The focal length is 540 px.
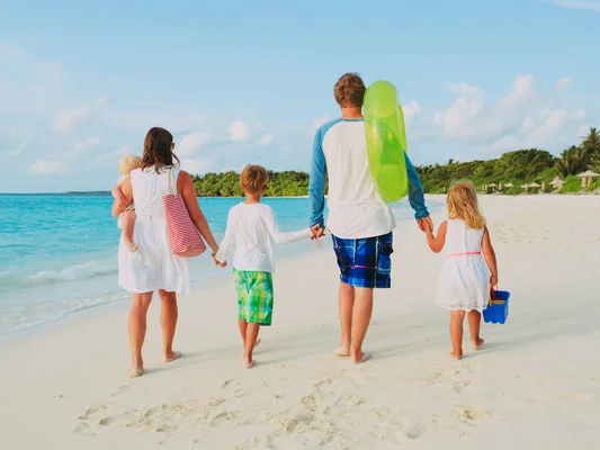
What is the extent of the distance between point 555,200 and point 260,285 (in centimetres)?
3464

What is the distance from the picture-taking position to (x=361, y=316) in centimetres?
387

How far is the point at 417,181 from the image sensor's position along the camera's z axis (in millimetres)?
3963

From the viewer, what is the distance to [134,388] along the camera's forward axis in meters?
3.50

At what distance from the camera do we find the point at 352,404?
10.2 ft

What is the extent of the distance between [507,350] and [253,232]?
2130 mm

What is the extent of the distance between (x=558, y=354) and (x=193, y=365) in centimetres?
269

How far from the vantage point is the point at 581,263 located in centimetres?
783

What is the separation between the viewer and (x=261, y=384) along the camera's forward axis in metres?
3.51

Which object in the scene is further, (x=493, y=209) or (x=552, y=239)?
(x=493, y=209)

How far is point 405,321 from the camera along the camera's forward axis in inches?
202

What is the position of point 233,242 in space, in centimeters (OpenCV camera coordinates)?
(-49, 13, 397)

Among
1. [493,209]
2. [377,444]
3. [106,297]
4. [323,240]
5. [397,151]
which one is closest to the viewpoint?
[377,444]

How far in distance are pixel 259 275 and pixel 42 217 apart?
35094mm

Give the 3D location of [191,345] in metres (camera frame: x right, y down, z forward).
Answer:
(-0.92, 1.03, 4.53)

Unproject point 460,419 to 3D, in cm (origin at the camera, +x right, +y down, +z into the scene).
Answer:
(86, 103, 286)

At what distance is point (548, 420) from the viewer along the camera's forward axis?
282cm

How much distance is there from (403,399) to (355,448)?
687 mm

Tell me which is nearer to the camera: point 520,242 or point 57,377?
point 57,377

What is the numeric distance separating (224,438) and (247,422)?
0.20 metres

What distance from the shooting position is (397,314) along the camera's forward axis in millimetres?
5416

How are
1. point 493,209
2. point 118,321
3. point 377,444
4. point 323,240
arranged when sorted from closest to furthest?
point 377,444
point 118,321
point 323,240
point 493,209

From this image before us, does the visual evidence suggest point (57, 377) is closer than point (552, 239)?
Yes
